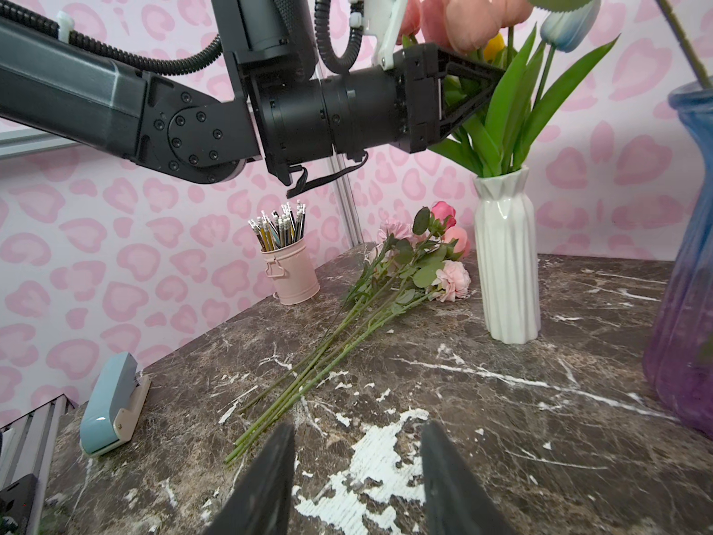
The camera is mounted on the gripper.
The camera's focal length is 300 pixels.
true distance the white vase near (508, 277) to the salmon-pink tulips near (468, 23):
220 mm
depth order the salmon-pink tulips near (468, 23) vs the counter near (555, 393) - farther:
the counter
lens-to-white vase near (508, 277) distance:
320 mm
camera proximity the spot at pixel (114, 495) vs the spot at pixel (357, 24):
the spot at pixel (357, 24)
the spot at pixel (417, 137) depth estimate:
227 mm
